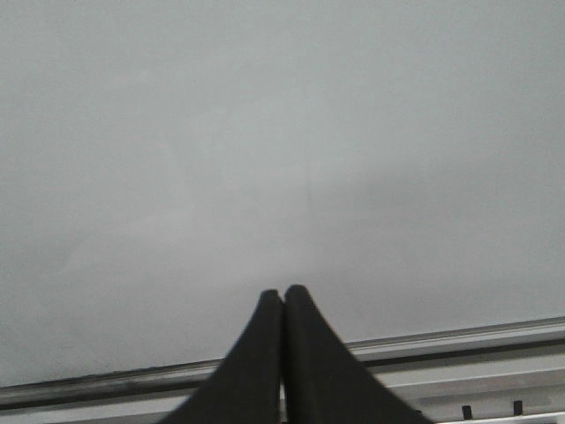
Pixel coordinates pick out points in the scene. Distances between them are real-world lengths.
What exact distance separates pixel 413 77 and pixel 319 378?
0.552 feet

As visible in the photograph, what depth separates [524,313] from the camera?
28.7 centimetres

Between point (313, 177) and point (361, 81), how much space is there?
0.191 feet

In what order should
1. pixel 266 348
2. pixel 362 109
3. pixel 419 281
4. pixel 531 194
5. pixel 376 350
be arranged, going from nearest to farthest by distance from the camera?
1. pixel 266 348
2. pixel 362 109
3. pixel 531 194
4. pixel 419 281
5. pixel 376 350

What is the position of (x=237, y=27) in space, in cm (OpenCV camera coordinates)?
(-2.2, -8.0, 19.9)

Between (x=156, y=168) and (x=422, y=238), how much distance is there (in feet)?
0.527

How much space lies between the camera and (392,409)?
63mm

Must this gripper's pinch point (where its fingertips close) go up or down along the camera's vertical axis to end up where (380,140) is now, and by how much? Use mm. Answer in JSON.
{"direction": "up", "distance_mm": 64}

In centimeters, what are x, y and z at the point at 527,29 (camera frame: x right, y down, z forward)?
(10.5, -7.5, 19.0)

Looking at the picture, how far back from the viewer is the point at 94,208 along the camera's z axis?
0.266 m

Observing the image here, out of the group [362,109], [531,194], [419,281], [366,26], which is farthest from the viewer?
[419,281]

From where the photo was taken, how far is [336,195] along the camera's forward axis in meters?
0.246

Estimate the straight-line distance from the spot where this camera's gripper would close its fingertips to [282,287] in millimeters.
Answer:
176

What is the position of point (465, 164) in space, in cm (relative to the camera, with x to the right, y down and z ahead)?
(9.4, -2.0, 22.8)

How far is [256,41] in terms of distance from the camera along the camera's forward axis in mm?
201

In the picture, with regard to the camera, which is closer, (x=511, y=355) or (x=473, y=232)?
(x=473, y=232)

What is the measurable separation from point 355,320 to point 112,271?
0.560 ft

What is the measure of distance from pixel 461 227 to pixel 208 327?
190 millimetres

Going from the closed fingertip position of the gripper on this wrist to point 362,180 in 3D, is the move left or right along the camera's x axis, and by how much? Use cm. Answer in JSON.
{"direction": "right", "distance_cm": 4.2}

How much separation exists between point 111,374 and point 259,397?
0.349 m

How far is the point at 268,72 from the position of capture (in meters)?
0.208

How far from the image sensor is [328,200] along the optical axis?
0.248 m

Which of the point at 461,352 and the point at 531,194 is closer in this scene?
the point at 531,194

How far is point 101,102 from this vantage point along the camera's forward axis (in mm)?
225

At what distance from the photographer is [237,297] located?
0.301 m

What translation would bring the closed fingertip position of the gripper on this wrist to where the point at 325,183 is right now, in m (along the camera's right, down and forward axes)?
(0.021, -0.043, 0.124)

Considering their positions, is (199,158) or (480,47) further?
(199,158)
